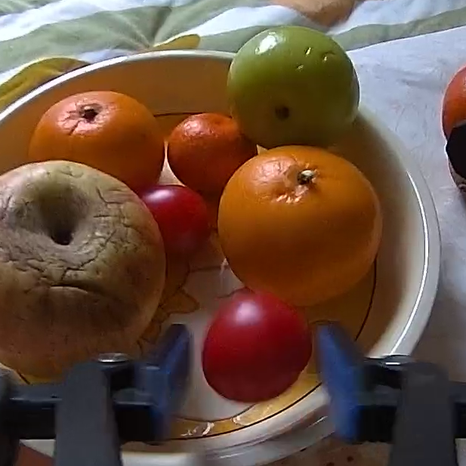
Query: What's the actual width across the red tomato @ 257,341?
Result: 27 millimeters
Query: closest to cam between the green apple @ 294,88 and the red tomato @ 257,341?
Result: The red tomato
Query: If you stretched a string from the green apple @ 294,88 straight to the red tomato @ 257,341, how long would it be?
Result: 102 millimeters
